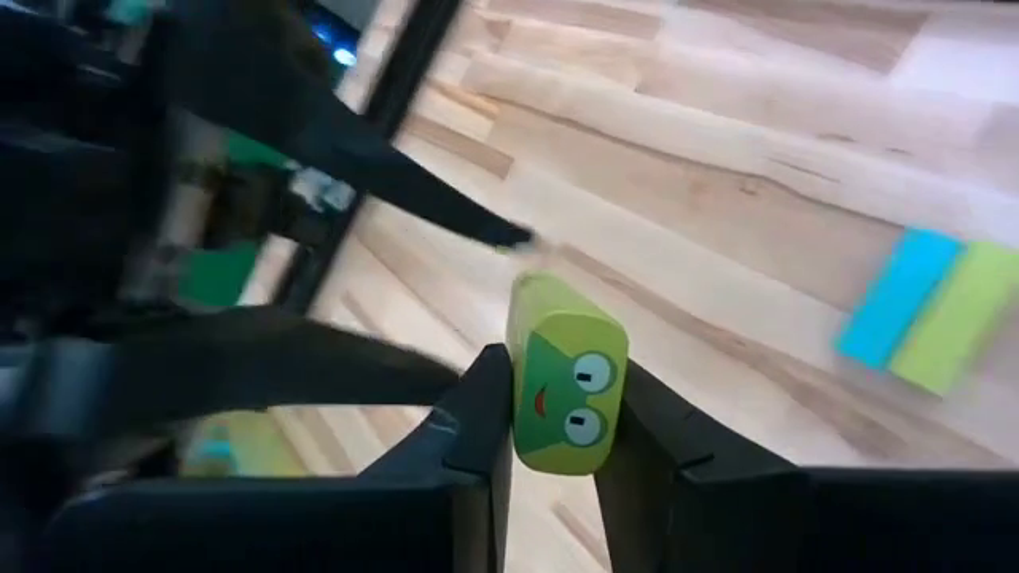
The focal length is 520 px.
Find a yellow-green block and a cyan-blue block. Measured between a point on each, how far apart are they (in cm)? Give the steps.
Yellow-green block: at (952, 327), depth ~ 24.9 cm
Cyan-blue block: at (921, 261), depth ~ 26.3 cm
Gap across the image ~ 3.3 cm
Depth gap = 26.3 - 24.9 = 1.4 cm
Distance = sqrt(gap across the image**2 + depth gap**2) = sqrt(3.3**2 + 1.4**2) = 3.6 cm
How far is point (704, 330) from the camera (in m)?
0.339
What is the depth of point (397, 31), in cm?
64.5
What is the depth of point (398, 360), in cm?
12.6
